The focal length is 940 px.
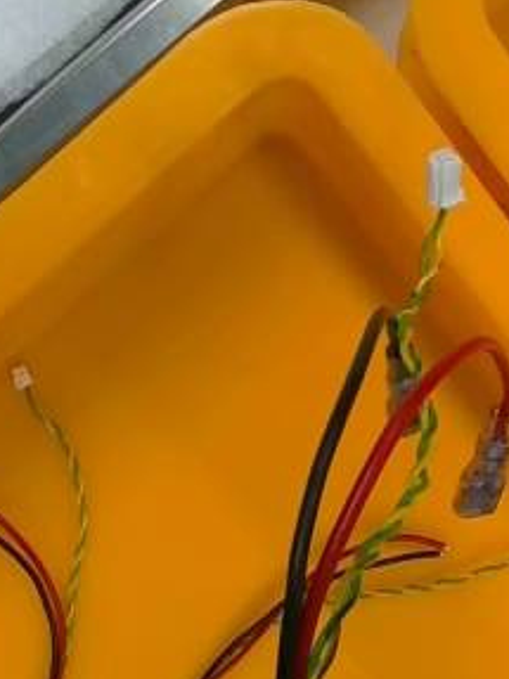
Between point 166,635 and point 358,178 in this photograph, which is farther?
point 166,635

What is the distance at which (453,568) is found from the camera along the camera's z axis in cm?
26.9

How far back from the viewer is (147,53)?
22.7 centimetres

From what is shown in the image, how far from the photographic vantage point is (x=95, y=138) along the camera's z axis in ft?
0.63

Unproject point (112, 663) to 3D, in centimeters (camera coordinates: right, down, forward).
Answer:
(-4.2, 9.7, 27.2)

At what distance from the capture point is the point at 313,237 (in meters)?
0.26

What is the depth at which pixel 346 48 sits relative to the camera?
18.9 cm

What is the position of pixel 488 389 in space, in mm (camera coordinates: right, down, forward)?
(66, 14, 262)

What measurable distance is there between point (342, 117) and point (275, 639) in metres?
0.16

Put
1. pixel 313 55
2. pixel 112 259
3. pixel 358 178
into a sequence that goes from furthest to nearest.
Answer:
pixel 112 259 > pixel 358 178 > pixel 313 55

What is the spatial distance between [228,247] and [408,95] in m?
0.08

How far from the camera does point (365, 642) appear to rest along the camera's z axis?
0.893ft

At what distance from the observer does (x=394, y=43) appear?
0.25 meters

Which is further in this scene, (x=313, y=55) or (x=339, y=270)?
(x=339, y=270)

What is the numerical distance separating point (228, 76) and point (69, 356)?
102 mm

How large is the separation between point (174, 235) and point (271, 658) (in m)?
0.13

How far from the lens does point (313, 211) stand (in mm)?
257
